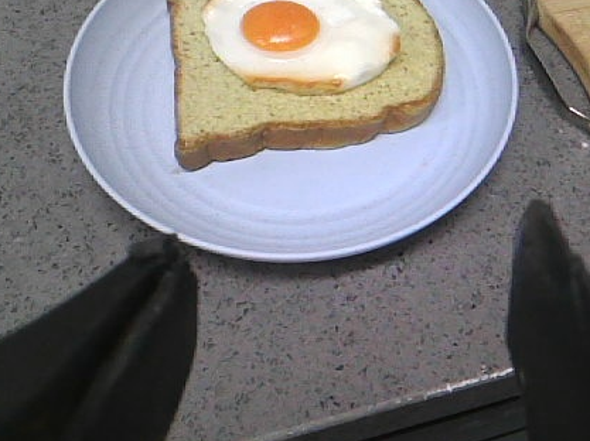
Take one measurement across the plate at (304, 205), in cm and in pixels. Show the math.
True span ≈ 21.9 cm
Edges: (64, 92), (517, 92)
Span in pixels = 517 - 64 = 453 px
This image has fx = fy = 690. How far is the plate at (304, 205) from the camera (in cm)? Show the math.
Depth = focal length × true span / span in pixels = 690 × 21.9 / 453 = 33.4 cm
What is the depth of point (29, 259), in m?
0.31
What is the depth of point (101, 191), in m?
0.34
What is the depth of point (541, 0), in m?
0.41
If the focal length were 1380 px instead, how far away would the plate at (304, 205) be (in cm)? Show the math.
Depth = focal length × true span / span in pixels = 1380 × 21.9 / 453 = 66.7 cm
